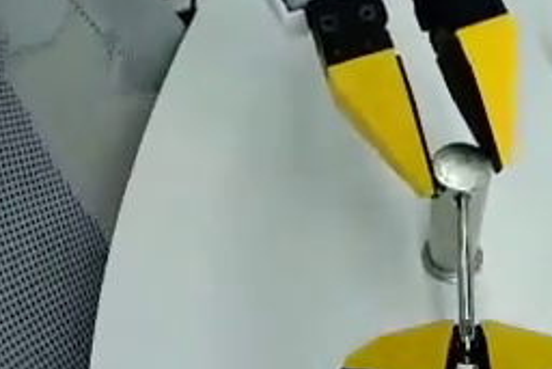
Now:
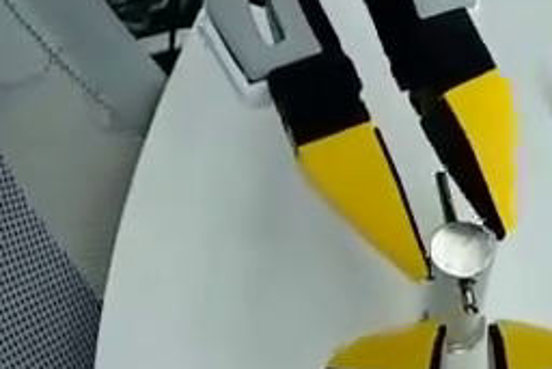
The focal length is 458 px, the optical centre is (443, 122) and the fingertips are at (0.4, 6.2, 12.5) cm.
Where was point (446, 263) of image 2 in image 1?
[447, 178]
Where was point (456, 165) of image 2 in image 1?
[462, 95]
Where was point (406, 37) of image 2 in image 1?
out of view
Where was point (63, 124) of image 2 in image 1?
[82, 72]
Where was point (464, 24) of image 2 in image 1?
out of view
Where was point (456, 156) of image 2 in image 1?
[462, 88]
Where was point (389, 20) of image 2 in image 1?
out of view
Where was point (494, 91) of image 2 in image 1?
[502, 34]
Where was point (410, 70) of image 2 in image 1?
[430, 11]
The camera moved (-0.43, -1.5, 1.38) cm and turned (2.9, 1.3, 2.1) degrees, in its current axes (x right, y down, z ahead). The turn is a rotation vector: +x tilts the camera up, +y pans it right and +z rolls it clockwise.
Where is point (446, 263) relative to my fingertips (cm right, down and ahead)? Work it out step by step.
Match in image 1: (447, 178)
Lens distortion: too large to triangulate
Depth ~ 12.6 cm
Right of the camera = (x - centre x) * depth / focal length = (446 - 443) * 12.6 / 458 = 0.1 cm
Down from the camera = (y - centre y) * depth / focal length = (263 - 122) * 12.6 / 458 = 3.9 cm
Offset = (right, down, depth) - fingertips = (0.1, 3.9, 12.6) - (0.4, 6.2, 12.5) = (-0.3, -2.3, 0.1) cm
Between the fingers? no
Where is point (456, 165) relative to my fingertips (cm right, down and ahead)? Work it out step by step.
Match in image 1: (462, 95)
Lens distortion: small
With the camera's turn undone = (462, 95) rotated by (-2.9, -1.3, -2.1) degrees = (451, 118)
Disparity in y = 118 - 165 = -47 px
Pixels from centre = 118 - 122 = -4 px
Depth = (focal length * move down - pixels from centre * move ahead) / disparity = (458 * (-1.5) - (-4) * 1.38) / (-47) = (-687 - (-5.52)) / (-47) = -681.48 / (-47) = 14.5 cm
Right of the camera = (x - centre x) * depth / focal length = (456 - 443) * 14.5 / 458 = 0.4 cm
Down from the camera = (y - centre y) * depth / focal length = (165 - 122) * 14.5 / 458 = 1.4 cm
Offset = (right, down, depth) - fingertips = (0.4, 1.4, 14.5) - (0.4, 6.2, 12.5) = (0.0, -4.8, 2.0) cm
Between the fingers? no
